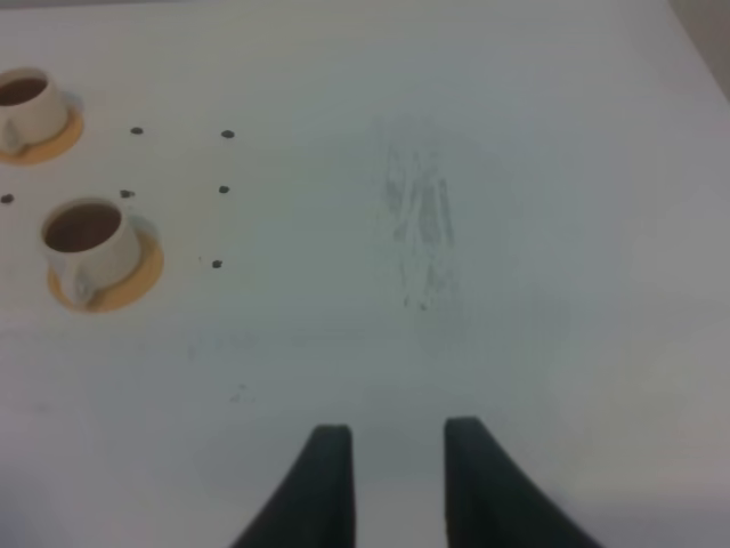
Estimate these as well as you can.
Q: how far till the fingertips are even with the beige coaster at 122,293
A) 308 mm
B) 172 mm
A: A
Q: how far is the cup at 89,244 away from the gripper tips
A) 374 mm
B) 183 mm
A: A
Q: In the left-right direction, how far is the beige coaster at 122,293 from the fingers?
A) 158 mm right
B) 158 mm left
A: B
